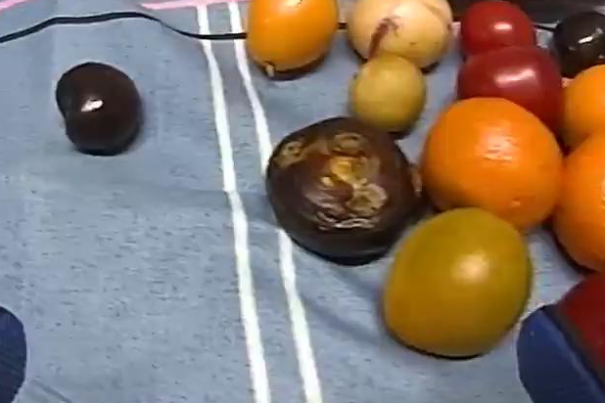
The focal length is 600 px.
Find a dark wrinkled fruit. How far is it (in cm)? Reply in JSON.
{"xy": [343, 185], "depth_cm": 17.1}
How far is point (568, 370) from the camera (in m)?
0.085
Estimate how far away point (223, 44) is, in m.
0.240
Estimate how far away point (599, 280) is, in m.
0.141
